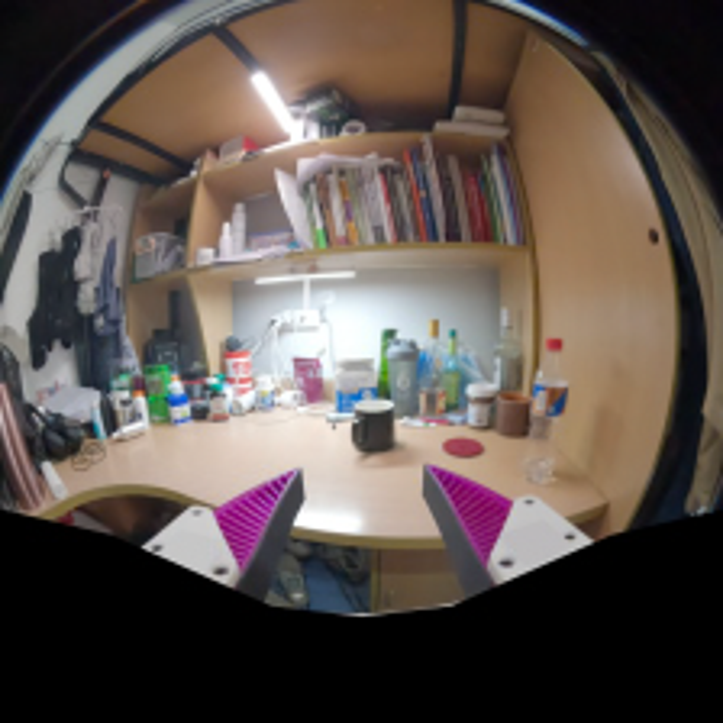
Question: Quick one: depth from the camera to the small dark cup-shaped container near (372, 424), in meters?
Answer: It's 0.591 m away.

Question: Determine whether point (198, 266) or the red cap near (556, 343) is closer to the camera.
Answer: Going with the red cap near (556, 343).

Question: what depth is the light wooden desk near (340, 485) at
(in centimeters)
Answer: Depth: 45.9 cm.

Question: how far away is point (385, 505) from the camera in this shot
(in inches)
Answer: I'd say 15.7 in.

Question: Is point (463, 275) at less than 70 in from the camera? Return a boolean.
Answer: True

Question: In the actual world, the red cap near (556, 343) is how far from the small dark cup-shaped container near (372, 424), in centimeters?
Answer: Close to 39.8 cm.

